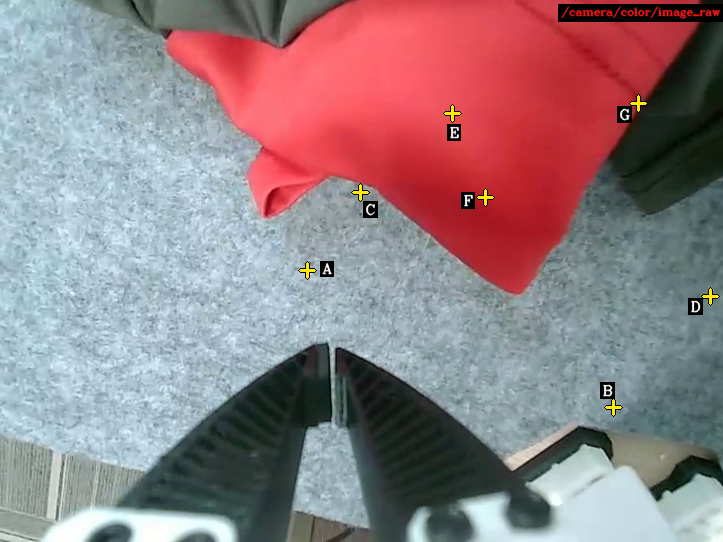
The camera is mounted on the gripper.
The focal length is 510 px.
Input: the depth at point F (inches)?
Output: ~4.8 inches
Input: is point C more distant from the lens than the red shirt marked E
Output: yes
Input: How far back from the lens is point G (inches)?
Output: ~4.1 inches
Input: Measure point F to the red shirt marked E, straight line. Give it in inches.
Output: ~0.8 inches
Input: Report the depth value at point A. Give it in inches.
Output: ~8.2 inches
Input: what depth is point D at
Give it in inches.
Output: ~8.1 inches
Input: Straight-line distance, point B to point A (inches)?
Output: ~5.7 inches
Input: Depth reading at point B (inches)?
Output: ~8.7 inches
